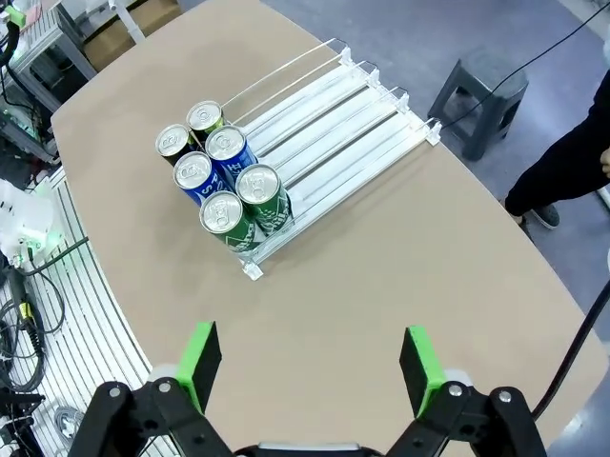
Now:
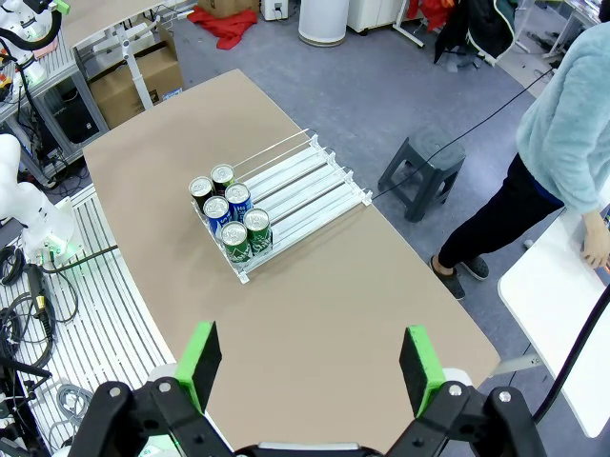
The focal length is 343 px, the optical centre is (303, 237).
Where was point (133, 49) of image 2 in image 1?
[125, 2]
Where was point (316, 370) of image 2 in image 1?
[370, 406]
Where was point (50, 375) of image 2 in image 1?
[42, 399]
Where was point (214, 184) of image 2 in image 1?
[195, 133]
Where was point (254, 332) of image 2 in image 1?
[276, 354]
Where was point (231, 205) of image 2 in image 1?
[216, 163]
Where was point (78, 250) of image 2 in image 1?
[60, 241]
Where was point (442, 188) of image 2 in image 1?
[501, 119]
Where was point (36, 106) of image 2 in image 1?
[23, 81]
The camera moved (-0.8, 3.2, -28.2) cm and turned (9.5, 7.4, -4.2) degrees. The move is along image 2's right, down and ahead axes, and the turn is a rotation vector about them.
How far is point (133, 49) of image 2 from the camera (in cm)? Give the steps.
In image 1: (125, 2)
Lens distortion: too large to triangulate
Depth: about 187.2 cm
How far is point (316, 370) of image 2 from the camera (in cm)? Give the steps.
In image 1: (370, 406)
Lens distortion: too large to triangulate
Depth: about 67.4 cm
